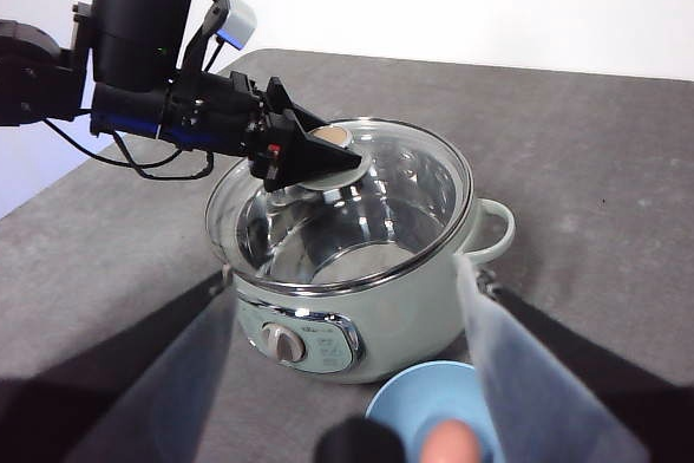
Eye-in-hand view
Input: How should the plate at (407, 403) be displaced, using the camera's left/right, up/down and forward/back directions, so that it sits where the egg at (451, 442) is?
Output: right 2.7 cm, down 1.4 cm and back 3.2 cm
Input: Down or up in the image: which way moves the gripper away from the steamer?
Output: up
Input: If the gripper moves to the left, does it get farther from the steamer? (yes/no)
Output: yes
